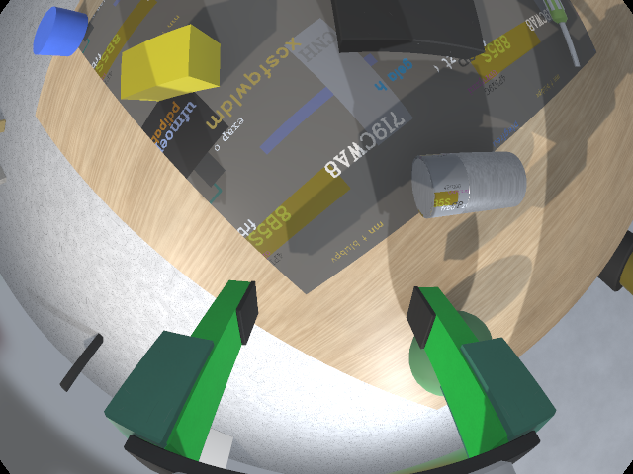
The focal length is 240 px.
true distance the battery near [467, 183] to point [238, 240] ... 5 inches
the block near [170, 65] distance to camera ... 3 inches
the box near [408, 27]–the block near [170, 65] distance ... 4 inches
closer to camera (the battery near [467, 183] vs point [427, 143]) ... The battery near [467, 183]
closer one (point [425, 424], the box near [408, 27]) ... The box near [408, 27]
lens-to-point [304, 295] distance ... 7 inches
point [140, 148] range from camera ... 5 inches
